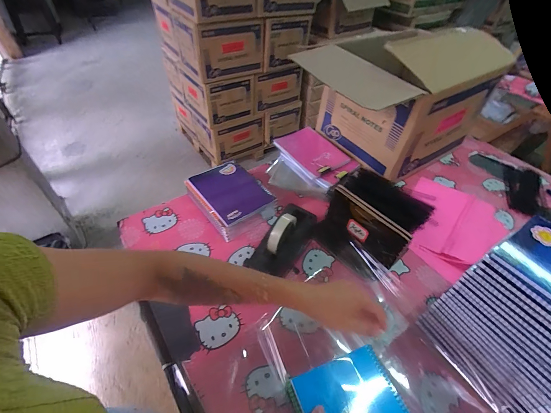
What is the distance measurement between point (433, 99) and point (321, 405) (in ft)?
2.22

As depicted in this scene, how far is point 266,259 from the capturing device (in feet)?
1.93

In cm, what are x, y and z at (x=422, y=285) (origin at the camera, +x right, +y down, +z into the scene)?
(33.5, 18.1, 64.1)

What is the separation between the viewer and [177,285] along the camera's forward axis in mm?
384

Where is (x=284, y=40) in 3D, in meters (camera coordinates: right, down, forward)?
(0.060, -1.135, 1.918)

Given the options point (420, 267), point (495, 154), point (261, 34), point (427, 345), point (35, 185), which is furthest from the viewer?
point (261, 34)

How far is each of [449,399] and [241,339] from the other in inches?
14.84

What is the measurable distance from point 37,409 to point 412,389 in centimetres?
52.7

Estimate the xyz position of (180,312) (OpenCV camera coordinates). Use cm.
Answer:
(-20.8, 23.1, 61.6)

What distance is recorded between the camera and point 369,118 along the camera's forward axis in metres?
0.82

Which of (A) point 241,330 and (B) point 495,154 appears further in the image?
(B) point 495,154

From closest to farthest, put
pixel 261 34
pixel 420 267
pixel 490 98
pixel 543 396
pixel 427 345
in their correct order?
pixel 543 396, pixel 427 345, pixel 420 267, pixel 261 34, pixel 490 98

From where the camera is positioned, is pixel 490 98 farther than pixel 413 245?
Yes

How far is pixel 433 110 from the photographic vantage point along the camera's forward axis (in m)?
0.72

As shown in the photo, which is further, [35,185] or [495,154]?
[35,185]

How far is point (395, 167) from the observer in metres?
0.82

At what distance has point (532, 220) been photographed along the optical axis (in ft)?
1.52

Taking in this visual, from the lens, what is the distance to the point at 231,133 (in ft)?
6.88

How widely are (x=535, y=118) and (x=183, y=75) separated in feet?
8.00

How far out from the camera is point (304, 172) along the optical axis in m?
0.90

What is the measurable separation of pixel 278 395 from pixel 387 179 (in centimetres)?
64.2

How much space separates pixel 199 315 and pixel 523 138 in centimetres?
251.9

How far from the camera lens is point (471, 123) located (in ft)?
3.17
